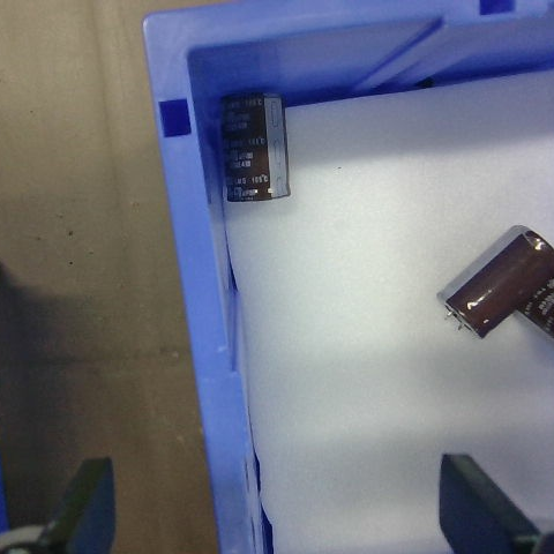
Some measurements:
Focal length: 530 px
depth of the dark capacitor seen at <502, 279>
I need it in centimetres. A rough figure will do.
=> 24 cm or so.
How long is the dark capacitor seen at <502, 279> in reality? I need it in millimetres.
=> close to 51 mm
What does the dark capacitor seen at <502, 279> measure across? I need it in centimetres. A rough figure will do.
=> 3 cm or so.
